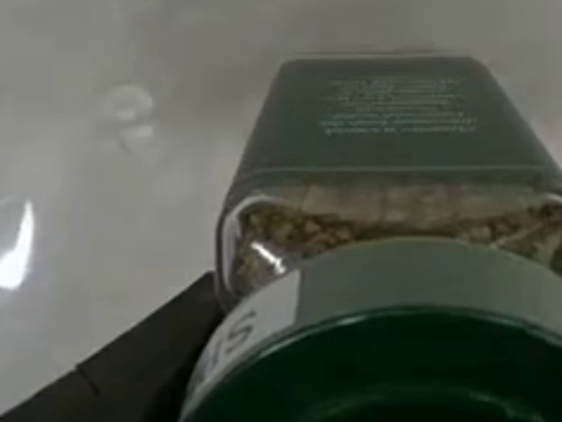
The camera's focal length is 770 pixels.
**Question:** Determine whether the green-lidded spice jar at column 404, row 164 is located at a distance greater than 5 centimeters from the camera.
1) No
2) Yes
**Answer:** 2)

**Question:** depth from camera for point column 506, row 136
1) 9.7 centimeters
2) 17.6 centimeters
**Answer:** 1)

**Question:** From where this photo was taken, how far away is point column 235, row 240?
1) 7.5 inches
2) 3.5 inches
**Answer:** 2)

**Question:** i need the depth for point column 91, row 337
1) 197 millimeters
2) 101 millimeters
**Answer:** 1)

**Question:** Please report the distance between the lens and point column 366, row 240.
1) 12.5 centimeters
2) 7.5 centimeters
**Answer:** 2)

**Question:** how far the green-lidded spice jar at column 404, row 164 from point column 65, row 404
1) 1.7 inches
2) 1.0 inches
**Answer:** 1)

